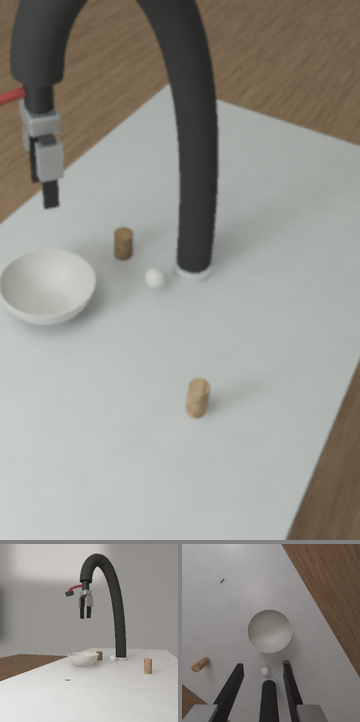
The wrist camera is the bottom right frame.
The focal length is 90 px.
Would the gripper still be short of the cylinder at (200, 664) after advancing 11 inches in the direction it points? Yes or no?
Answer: no
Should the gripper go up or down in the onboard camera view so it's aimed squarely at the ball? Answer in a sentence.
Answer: The gripper, to aim squarely at the ball, must move in the image down.
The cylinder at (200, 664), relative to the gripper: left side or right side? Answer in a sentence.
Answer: In this image, the cylinder at (200, 664) sits on the gripper's left.
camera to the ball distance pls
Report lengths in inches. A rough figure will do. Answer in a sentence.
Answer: From the viewpoint of this photo, the ball is 16 inches away.
